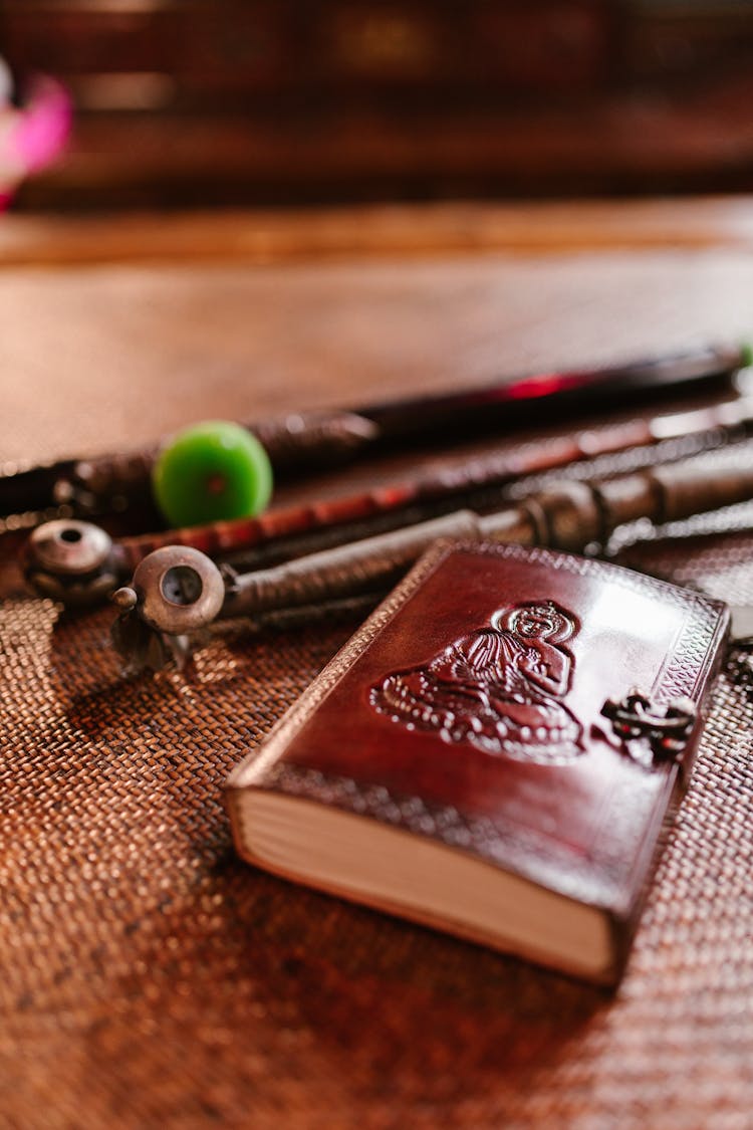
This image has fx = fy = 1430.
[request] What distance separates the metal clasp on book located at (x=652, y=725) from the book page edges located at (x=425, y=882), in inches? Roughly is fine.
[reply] approximately 2 inches
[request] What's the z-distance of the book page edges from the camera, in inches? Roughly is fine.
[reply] approximately 10 inches
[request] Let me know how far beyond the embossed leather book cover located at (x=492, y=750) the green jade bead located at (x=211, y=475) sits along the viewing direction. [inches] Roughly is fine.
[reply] approximately 4 inches
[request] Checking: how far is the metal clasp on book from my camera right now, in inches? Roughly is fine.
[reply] approximately 10 inches
